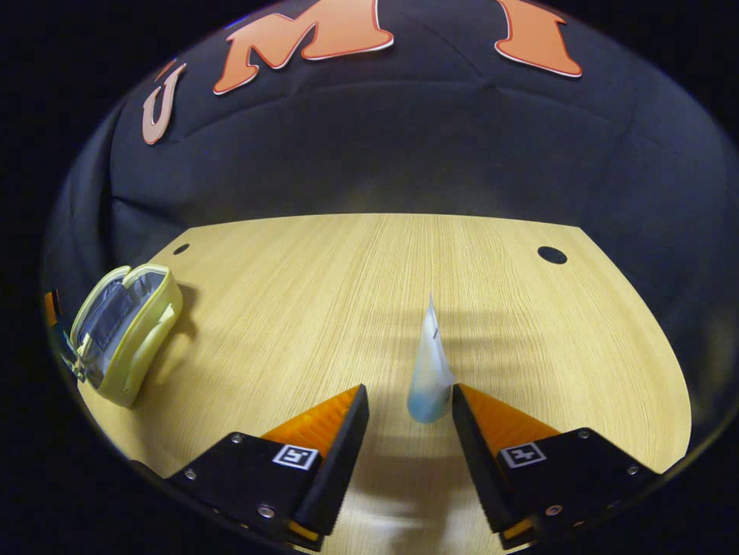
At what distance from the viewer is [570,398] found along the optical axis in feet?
0.508

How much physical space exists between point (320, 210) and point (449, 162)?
0.297 meters

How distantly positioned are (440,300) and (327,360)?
0.513 feet

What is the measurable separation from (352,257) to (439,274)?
14.2 centimetres

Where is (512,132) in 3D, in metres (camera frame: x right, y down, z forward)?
(0.234, -0.291, 0.307)

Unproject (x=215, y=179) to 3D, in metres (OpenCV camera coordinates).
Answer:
(-0.393, -0.272, 0.486)

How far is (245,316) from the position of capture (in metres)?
0.311

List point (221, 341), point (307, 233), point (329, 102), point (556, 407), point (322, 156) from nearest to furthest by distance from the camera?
point (556, 407), point (221, 341), point (329, 102), point (322, 156), point (307, 233)

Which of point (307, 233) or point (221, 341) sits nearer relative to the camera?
point (221, 341)

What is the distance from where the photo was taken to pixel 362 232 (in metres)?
0.461

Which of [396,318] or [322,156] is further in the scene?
[322,156]

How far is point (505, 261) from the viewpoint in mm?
341

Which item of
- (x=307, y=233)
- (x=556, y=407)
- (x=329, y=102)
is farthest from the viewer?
(x=307, y=233)

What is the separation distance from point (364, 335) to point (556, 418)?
0.740ft

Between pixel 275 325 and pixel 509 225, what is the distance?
0.460 meters

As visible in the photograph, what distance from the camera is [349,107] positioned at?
1.103 feet

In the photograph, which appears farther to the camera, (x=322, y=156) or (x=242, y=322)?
(x=322, y=156)

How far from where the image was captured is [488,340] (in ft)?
0.771

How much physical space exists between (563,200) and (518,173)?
12.9cm

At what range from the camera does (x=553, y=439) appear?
0.188 feet

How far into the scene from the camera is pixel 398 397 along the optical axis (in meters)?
0.199

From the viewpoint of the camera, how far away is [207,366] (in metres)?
0.242

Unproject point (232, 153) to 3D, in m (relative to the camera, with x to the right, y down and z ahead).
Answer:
(-0.320, -0.312, 0.425)
